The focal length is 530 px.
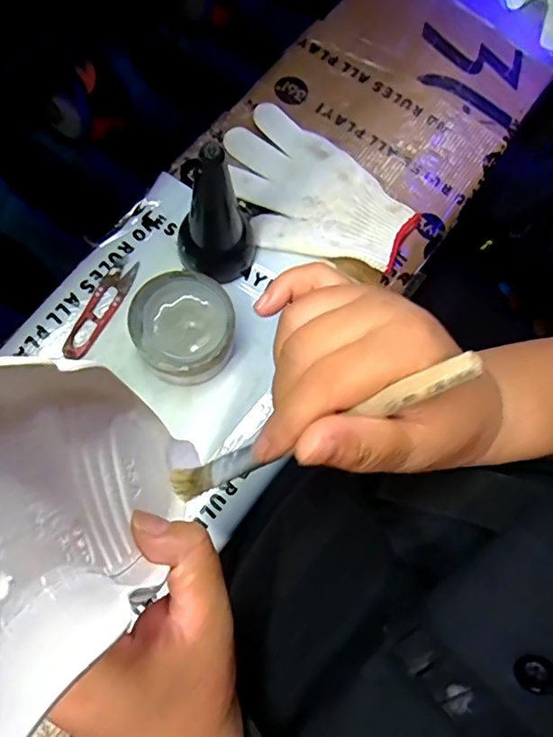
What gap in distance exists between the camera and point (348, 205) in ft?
1.66

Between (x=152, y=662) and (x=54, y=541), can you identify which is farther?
(x=152, y=662)

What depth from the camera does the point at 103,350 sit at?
0.45 meters

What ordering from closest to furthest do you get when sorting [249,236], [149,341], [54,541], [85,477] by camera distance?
[54,541] → [85,477] → [149,341] → [249,236]

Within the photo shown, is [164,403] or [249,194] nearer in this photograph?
[164,403]

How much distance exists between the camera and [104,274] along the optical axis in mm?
467

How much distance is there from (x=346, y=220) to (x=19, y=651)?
45.9cm

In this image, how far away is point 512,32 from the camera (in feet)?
1.99

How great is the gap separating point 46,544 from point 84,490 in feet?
0.16

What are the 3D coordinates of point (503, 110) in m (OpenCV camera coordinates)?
(0.252, -0.286, 0.584)

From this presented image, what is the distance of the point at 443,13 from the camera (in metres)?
0.60

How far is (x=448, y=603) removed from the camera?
0.640 feet

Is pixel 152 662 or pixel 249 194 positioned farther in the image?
pixel 249 194

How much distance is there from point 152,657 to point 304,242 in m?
0.38

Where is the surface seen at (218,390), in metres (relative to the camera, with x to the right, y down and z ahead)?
(-0.050, 0.019, 0.451)

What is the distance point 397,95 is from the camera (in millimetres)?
560

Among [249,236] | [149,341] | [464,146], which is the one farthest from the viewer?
[464,146]

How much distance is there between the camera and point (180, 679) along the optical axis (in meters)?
0.20

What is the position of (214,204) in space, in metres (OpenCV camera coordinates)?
(-0.048, -0.127, 0.408)

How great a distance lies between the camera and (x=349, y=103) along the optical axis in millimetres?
546

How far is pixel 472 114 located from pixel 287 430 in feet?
1.66

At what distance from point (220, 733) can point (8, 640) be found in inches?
6.02

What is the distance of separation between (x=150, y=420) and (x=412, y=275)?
1.108 feet
